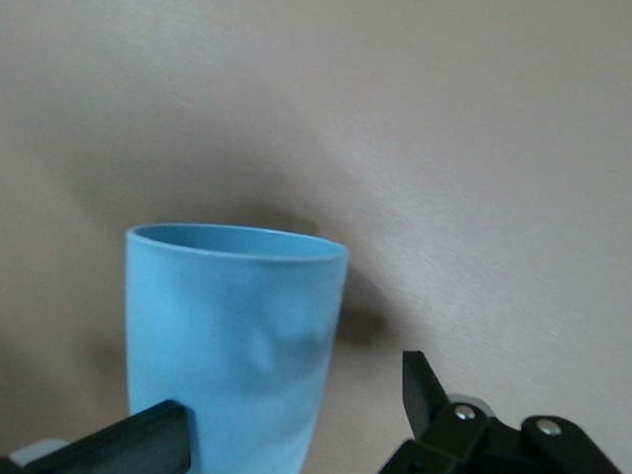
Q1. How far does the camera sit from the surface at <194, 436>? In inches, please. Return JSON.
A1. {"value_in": 5.0}

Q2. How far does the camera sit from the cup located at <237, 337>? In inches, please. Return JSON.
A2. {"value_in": 4.8}

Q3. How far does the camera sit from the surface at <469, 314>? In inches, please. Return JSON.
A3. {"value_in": 6.7}

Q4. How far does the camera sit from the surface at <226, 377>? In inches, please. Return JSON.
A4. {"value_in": 4.9}

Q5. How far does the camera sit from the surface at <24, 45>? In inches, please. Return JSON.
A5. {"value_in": 7.2}

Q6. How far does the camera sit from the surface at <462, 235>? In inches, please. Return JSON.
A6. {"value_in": 6.7}

